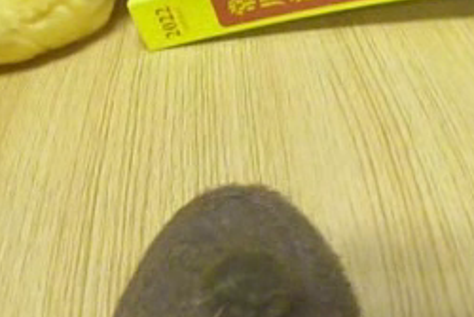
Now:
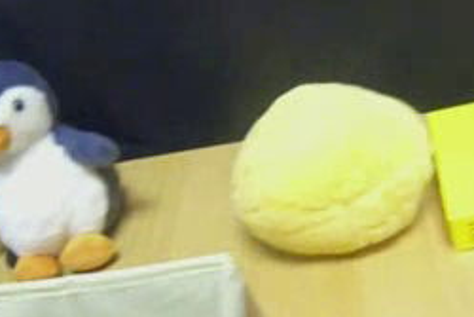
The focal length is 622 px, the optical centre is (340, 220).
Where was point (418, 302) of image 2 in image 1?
[76, 112]
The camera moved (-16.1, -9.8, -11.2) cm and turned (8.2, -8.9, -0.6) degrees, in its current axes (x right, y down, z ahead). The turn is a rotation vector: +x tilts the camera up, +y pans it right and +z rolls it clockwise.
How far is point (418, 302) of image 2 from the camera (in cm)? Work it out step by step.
Match in image 1: (76, 112)
Lens distortion: too large to triangulate
Depth by eye ~ 48.0 cm
